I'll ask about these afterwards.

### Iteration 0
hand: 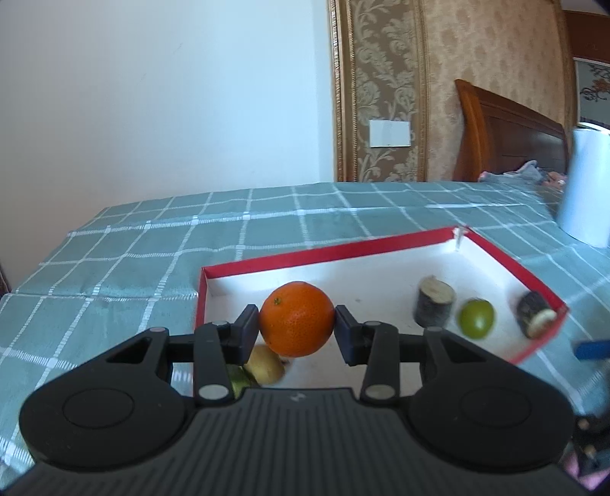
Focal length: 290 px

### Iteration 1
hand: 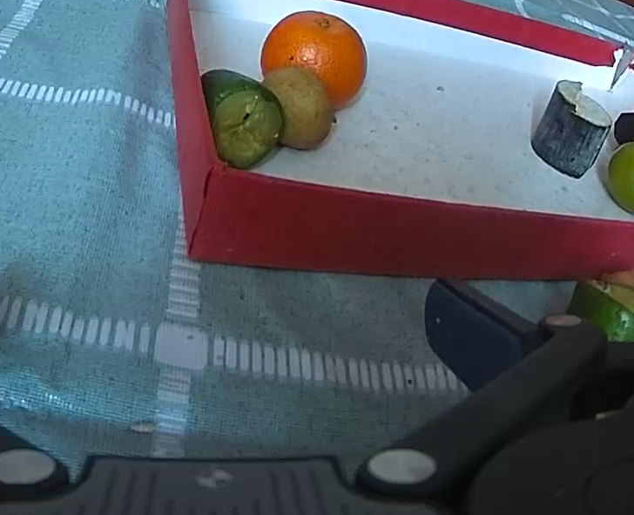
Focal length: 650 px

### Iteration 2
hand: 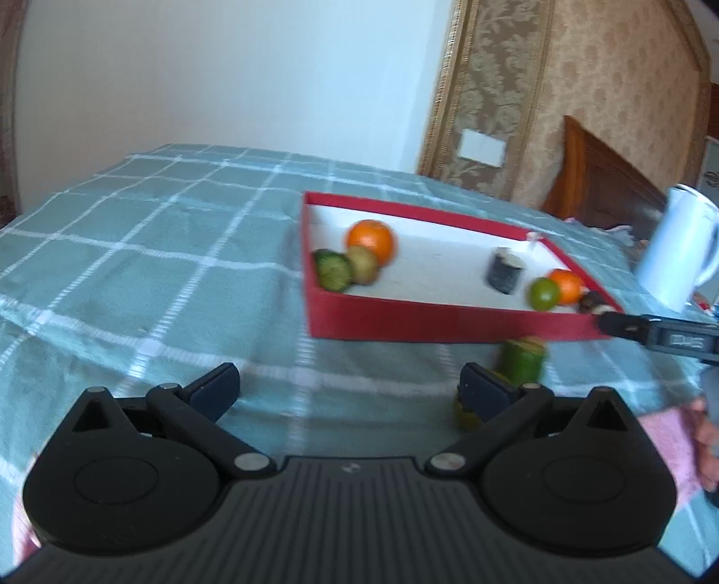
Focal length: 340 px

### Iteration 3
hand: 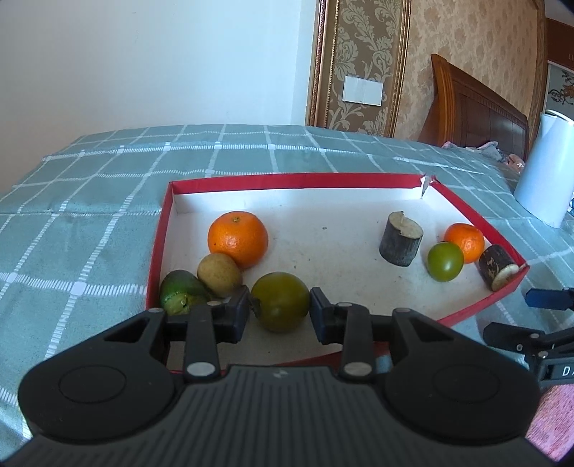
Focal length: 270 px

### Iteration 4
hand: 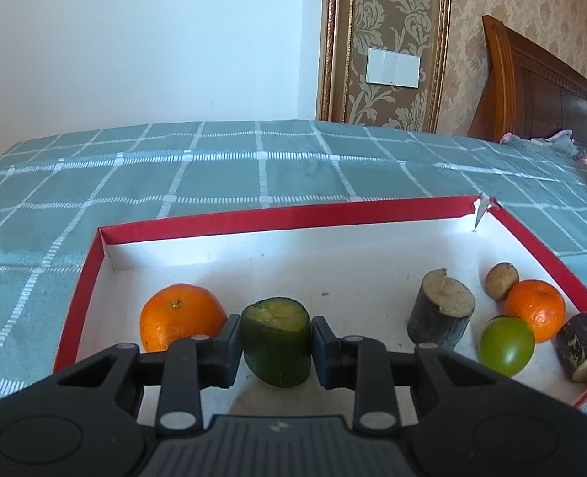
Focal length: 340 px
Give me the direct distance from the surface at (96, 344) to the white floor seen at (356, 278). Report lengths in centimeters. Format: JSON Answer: {"estimate_cm": 16.5}
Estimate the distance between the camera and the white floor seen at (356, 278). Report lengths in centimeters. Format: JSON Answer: {"estimate_cm": 22.3}
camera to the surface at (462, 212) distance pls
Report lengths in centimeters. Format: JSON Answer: {"estimate_cm": 27.6}
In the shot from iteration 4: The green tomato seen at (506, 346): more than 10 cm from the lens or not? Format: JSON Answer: {"estimate": true}
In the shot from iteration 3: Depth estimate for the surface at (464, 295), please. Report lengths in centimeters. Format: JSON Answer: {"estimate_cm": 18.6}
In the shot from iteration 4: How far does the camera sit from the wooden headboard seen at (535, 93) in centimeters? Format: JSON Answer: {"estimate_cm": 96.7}
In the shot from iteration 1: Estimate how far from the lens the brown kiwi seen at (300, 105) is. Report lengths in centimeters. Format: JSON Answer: {"estimate_cm": 22.3}
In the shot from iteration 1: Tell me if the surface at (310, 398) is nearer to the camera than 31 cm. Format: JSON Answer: {"estimate": true}
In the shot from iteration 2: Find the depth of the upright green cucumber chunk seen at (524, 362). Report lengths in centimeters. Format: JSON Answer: {"estimate_cm": 17.1}
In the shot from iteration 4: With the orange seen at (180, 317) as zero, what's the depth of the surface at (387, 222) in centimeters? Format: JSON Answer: {"estimate_cm": 11.4}
